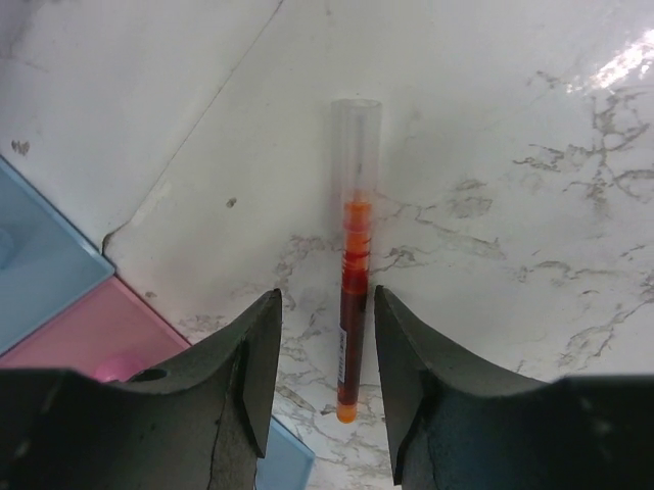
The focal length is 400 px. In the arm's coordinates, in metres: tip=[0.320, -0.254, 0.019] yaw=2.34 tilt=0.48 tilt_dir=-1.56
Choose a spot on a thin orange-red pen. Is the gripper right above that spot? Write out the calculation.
Thin orange-red pen: pixel (358, 116)
Where the gripper would land: (335, 284)
Gap right in the picture ~ 0.007 m
Gap up in the picture ~ 0.064 m
Picture right, in the arm's axes = (cos(yaw), sin(yaw)) = (cos(2.34), sin(2.34)) = (-0.696, 0.718)
Picture up, in the arm's axes = (-sin(yaw), cos(yaw)) = (-0.718, -0.696)
Move = gap right * picture right + gap up * picture up = 0.007 * (-0.696, 0.718) + 0.064 * (-0.718, -0.696) = (-0.051, -0.040) m
New position = tip + move = (0.320, -0.254) + (-0.051, -0.040) = (0.269, -0.294) m
Length of the move = sqrt((-0.051)**2 + (-0.040)**2) = 0.065 m
Lined up (within 0.02 m)? 0.065 >= 0.02, so no
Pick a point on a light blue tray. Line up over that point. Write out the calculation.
Light blue tray: pixel (51, 265)
Where the gripper would land: (335, 284)
Gap right in the picture ~ -0.122 m
Gap up in the picture ~ -0.003 m
Picture right, in the arm's axes = (cos(yaw), sin(yaw)) = (cos(2.34), sin(2.34)) = (-0.696, 0.718)
Picture up, in the arm's axes = (-sin(yaw), cos(yaw)) = (-0.718, -0.696)
Move = gap right * picture right + gap up * picture up = -0.122 * (-0.696, 0.718) + (-0.003) * (-0.718, -0.696) = (0.087, -0.086) m
New position = tip + move = (0.320, -0.254) + (0.087, -0.086) = (0.407, -0.340) m
Length of the move = sqrt(0.087**2 + (-0.086)**2) = 0.122 m
Lined up before moving (within 0.02 m)? 0.122 >= 0.02, so no
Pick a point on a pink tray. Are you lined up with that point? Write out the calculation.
Pink tray: pixel (109, 336)
Where the gripper would land: (335, 284)
Gap right in the picture ~ -0.097 m
Gap up in the picture ~ -0.033 m
Picture right, in the arm's axes = (cos(yaw), sin(yaw)) = (cos(2.34), sin(2.34)) = (-0.696, 0.718)
Picture up, in the arm's axes = (-sin(yaw), cos(yaw)) = (-0.718, -0.696)
Move = gap right * picture right + gap up * picture up = -0.097 * (-0.696, 0.718) + (-0.033) * (-0.718, -0.696) = (0.091, -0.047) m
New position = tip + move = (0.320, -0.254) + (0.091, -0.047) = (0.411, -0.301) m
Length of the move = sqrt(0.091**2 + (-0.047)**2) = 0.102 m
Lined up (within 0.02 m)? 0.102 >= 0.02, so no
